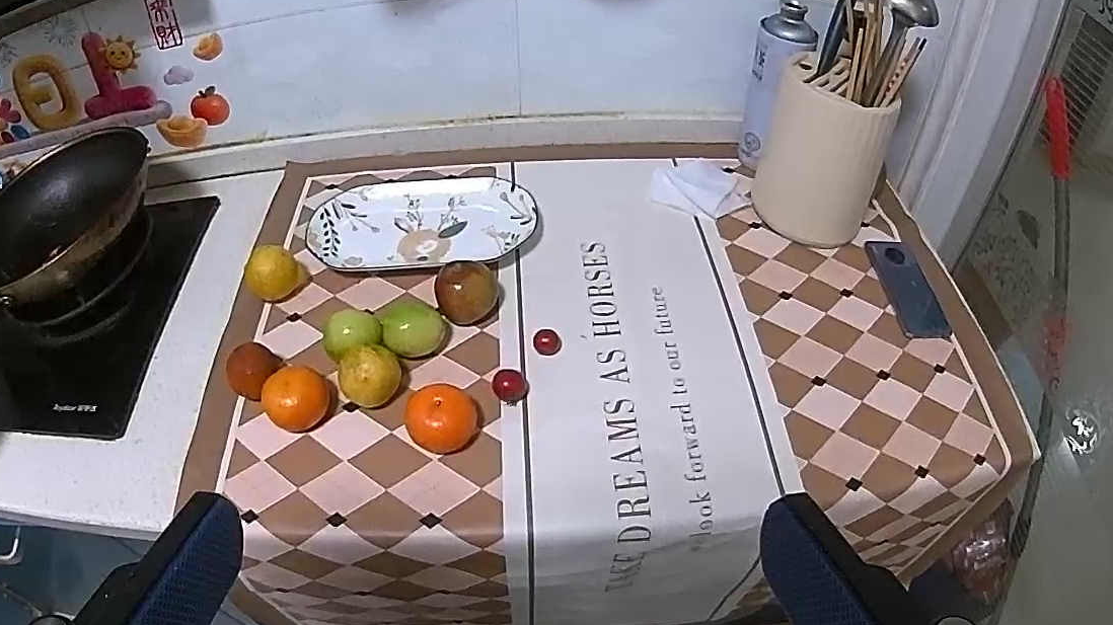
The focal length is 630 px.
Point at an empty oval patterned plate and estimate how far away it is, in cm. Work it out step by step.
Pixel: (422, 224)
Endpoints: (305, 234), (538, 215)
Apparent size = sqrt((538 - 305)^2 + (234 - 215)^2) = 234 px
Real size ≈ 28.6 cm
Distance = focal length * real size / apparent size = 630 * 28.6 / 234 = 77.0 cm
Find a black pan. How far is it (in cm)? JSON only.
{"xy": [55, 213], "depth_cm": 72.8}
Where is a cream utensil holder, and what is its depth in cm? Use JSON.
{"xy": [825, 171], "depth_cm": 64.1}
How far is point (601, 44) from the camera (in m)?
0.769
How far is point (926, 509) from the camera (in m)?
0.526
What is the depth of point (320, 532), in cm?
51.1
